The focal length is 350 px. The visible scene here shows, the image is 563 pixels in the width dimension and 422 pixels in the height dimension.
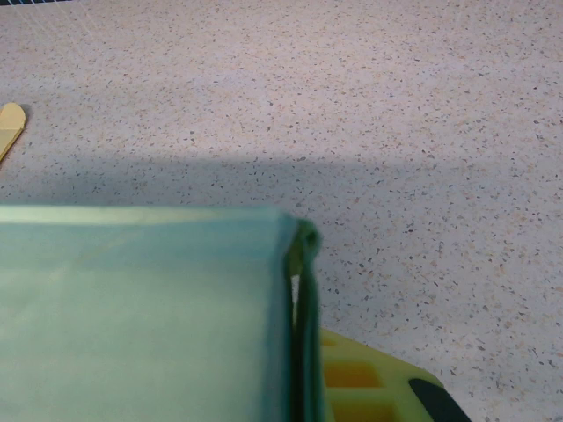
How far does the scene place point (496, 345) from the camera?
197 mm

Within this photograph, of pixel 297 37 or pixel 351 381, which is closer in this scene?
pixel 351 381

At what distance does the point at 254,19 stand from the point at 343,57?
5.08 inches

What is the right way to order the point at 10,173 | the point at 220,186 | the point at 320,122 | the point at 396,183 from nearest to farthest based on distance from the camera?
the point at 396,183 → the point at 220,186 → the point at 320,122 → the point at 10,173

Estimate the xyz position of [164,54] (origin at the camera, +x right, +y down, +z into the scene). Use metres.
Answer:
(-0.134, -0.182, 0.387)

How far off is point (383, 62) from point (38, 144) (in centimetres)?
34.9

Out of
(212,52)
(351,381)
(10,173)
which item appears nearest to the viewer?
(351,381)

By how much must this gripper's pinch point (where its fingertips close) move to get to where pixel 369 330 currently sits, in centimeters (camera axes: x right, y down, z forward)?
(5.2, 3.6, 11.8)

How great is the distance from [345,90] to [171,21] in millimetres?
253

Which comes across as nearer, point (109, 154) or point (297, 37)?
point (109, 154)

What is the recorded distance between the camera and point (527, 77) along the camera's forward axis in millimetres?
297

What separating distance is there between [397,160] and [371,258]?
0.09 meters

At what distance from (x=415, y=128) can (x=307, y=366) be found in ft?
0.86

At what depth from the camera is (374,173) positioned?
26.8 cm

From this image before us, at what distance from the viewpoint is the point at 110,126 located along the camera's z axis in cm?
33.8

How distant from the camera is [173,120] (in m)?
0.33

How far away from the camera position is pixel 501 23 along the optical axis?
33.7 centimetres

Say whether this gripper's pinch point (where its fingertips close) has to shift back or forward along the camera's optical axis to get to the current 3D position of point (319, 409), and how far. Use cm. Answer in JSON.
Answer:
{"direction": "back", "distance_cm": 3.8}

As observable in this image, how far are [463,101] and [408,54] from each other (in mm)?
78

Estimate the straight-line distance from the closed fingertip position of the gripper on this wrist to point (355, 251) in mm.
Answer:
153

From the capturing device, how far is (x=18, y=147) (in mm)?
341

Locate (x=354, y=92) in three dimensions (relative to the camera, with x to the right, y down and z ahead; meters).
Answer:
(0.065, -0.112, 0.315)

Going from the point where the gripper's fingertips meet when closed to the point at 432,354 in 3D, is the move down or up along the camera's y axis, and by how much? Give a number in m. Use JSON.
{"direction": "down", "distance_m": 0.047}

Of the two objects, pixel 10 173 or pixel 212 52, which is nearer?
pixel 10 173

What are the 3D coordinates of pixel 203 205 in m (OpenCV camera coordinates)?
(-0.063, -0.007, 0.274)

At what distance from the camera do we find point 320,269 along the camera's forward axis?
0.23 meters

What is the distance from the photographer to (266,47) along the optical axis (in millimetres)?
369
